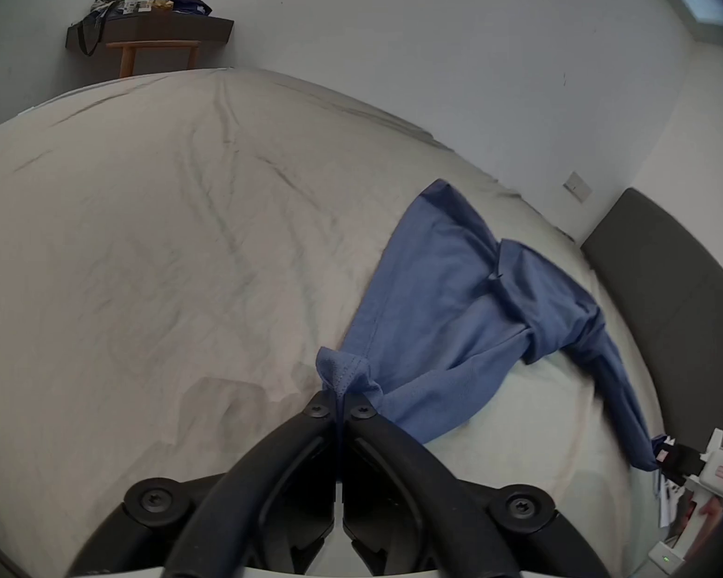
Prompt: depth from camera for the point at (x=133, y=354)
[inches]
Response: approximately 4.6 inches

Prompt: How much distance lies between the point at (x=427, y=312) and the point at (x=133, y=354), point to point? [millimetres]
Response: approximately 238 millimetres

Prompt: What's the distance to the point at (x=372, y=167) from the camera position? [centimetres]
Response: approximately 45.4 centimetres

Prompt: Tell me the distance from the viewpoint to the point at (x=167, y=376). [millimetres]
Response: approximately 120 millimetres

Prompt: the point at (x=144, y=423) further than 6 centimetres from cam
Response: yes

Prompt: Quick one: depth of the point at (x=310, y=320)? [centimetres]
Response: approximately 19.0 centimetres

